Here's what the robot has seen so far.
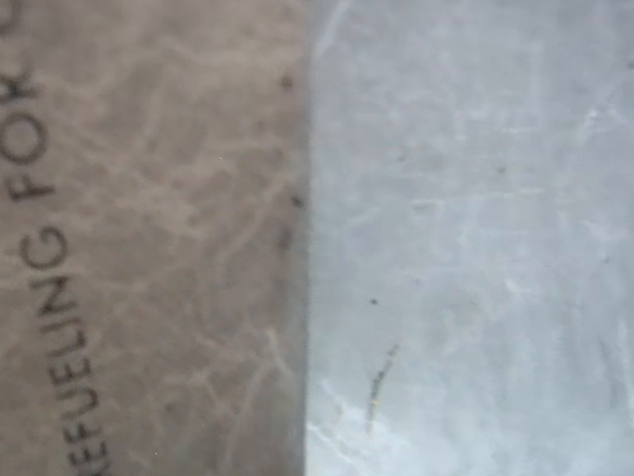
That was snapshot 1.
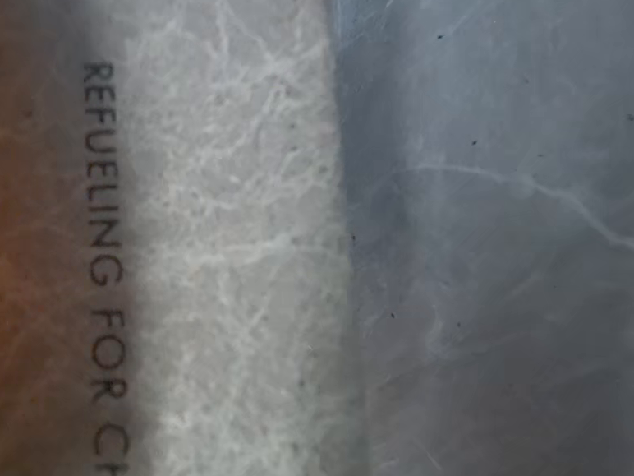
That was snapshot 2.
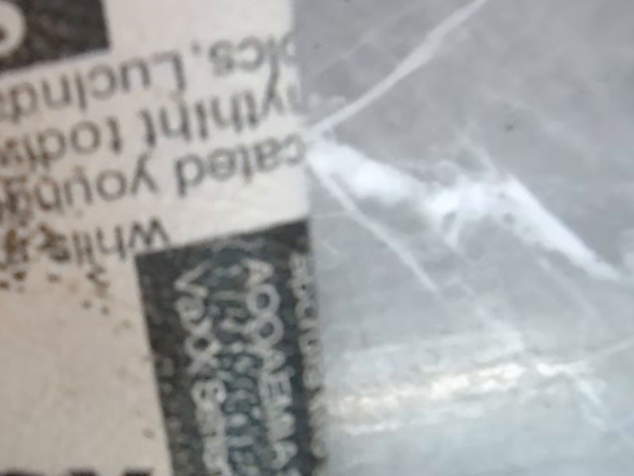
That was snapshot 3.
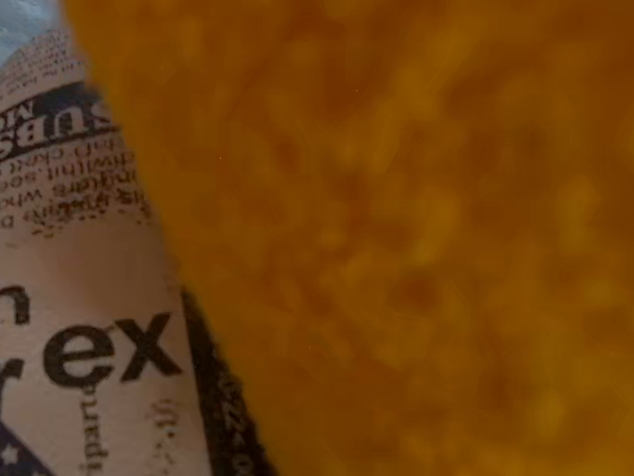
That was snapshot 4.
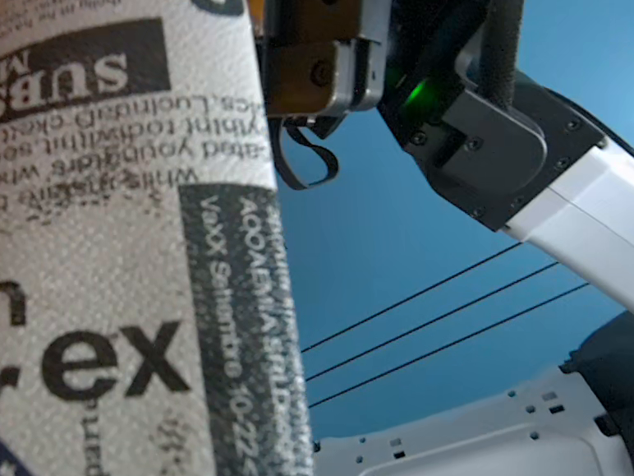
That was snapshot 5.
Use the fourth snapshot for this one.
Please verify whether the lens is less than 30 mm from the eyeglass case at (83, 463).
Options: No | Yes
No

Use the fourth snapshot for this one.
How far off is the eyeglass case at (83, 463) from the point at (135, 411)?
10 mm

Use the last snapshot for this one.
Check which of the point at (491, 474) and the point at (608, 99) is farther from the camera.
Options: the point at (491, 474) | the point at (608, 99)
the point at (608, 99)

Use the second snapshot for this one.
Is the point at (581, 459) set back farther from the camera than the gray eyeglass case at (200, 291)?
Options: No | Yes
Yes

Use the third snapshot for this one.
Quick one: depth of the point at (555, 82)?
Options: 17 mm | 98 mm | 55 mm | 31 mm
98 mm

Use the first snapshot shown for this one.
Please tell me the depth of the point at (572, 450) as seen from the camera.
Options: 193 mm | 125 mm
193 mm

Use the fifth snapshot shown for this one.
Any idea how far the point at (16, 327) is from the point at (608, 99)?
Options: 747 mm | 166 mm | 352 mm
747 mm

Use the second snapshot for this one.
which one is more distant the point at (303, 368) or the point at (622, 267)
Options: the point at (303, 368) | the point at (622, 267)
the point at (622, 267)

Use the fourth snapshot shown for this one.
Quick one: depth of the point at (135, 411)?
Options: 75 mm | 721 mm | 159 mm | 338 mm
75 mm

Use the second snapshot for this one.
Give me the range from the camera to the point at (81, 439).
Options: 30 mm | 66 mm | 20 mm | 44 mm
66 mm

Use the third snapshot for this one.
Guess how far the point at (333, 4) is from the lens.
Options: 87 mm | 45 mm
87 mm

